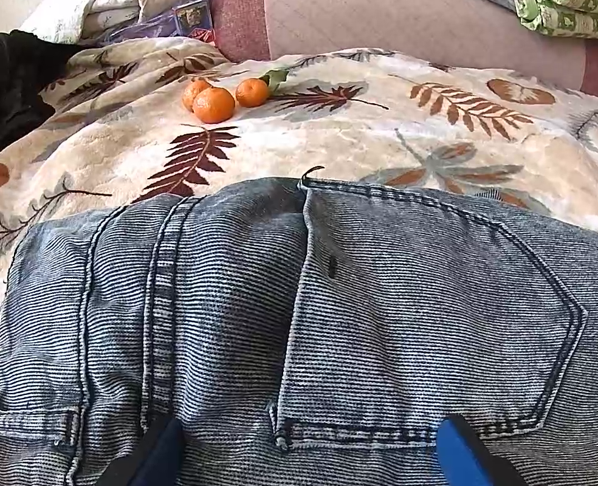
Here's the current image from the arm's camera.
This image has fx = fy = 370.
Q: How far is the point at column 556, row 417 from me, looking through this camera (centimeters)?
A: ~10.2 centimeters
Q: As seen in the photo, which lies farther from the camera: the leaf-print blanket at column 431, row 145 or the point at column 3, row 336?
A: the leaf-print blanket at column 431, row 145
Q: What depth does the camera see the point at column 345, row 454 at (centimeters)?
A: ~9.6 centimeters
Q: Who is nearer to the camera, the point at column 586, row 86 or the point at column 19, row 304?
A: the point at column 19, row 304
Q: Any idea how far the point at column 3, row 336 is from the leaf-print blanket at column 431, row 145 (centimeters)?
A: ~32.2 centimeters
